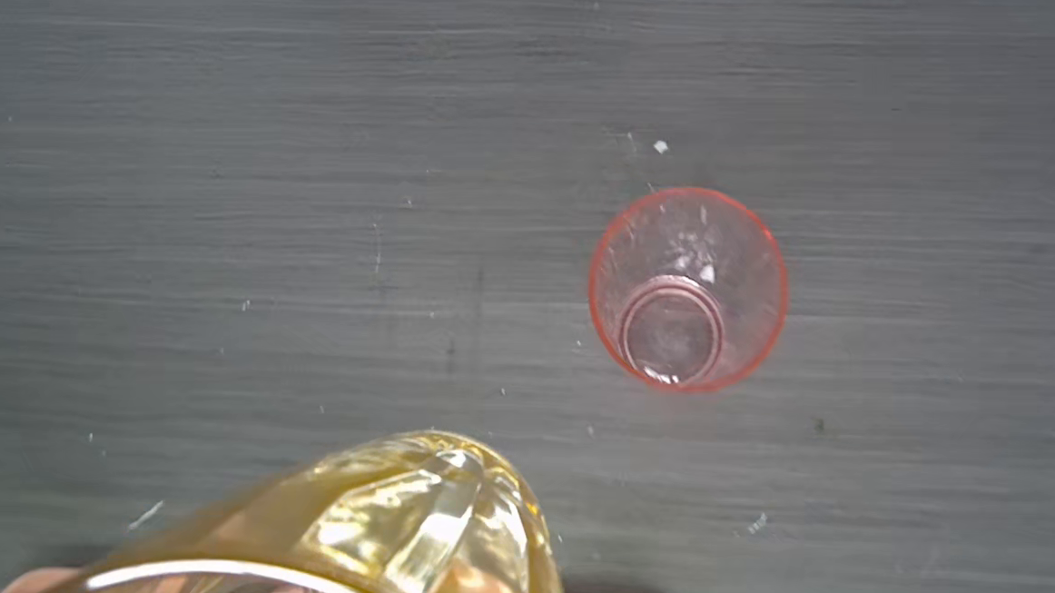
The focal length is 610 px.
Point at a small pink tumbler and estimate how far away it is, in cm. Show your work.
Pixel: (687, 276)
Edge pixels: (688, 188), (688, 390)
Span in the image = 390 − 188 = 202 px
Physical span ≈ 11.3 cm
Distance = focal length × physical span ÷ span in the image = 610 × 11.3 ÷ 202 = 34.1 cm
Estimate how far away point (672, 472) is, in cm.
33.5
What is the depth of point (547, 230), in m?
0.36
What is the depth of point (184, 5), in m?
0.40
